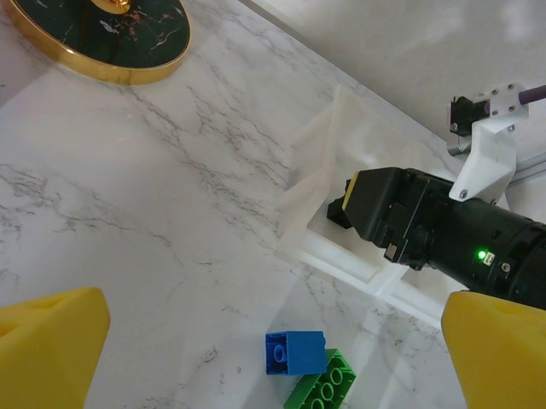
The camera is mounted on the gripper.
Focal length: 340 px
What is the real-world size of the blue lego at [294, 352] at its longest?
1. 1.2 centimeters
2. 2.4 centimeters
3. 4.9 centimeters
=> 3
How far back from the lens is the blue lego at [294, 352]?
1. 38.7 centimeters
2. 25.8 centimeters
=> 2
